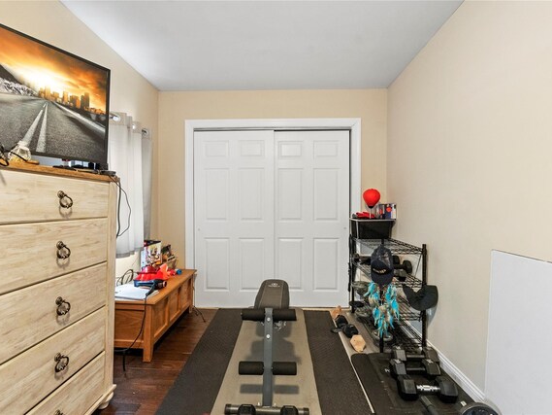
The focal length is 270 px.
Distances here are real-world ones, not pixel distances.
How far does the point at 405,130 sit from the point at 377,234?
1.08 meters

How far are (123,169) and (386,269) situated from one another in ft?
7.72

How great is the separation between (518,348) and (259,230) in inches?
95.6

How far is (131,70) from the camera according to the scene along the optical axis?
2634 mm

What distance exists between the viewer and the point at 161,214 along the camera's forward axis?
10.8ft

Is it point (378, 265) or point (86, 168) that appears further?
point (378, 265)

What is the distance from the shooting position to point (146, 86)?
2.93 metres

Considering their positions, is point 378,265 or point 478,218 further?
point 378,265

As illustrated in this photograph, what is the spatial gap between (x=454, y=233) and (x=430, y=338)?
0.93 metres

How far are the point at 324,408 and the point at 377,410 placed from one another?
1.03 ft

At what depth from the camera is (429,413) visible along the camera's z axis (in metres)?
1.54

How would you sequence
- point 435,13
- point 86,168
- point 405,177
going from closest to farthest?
point 86,168
point 435,13
point 405,177

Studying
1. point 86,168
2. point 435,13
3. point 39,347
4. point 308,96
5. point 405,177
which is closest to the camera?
point 39,347

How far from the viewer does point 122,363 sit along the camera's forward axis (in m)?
2.12

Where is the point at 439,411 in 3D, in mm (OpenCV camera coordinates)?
(961, 1196, 1617)

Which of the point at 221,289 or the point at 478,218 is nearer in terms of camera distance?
the point at 478,218

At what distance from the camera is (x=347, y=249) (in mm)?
3306

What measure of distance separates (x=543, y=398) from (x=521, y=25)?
5.73 ft

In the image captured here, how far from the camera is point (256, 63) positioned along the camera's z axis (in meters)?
2.60

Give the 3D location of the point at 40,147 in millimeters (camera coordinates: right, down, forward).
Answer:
(-1231, -314, 1401)

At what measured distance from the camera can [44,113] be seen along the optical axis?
1435 mm

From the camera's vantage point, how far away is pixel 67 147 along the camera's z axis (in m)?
1.52

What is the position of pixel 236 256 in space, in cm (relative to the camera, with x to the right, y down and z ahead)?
(-49, 59, 332)
